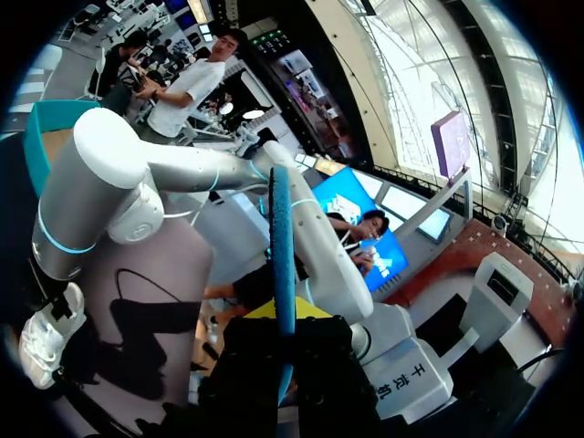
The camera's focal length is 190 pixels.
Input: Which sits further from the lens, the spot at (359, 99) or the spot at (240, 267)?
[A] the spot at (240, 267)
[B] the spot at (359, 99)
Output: [B]
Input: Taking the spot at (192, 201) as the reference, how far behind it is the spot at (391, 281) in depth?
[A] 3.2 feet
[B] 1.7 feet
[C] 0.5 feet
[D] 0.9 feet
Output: [A]
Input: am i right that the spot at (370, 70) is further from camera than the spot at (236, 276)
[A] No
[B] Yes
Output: [B]
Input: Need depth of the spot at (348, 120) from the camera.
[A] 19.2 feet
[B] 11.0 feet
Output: [A]
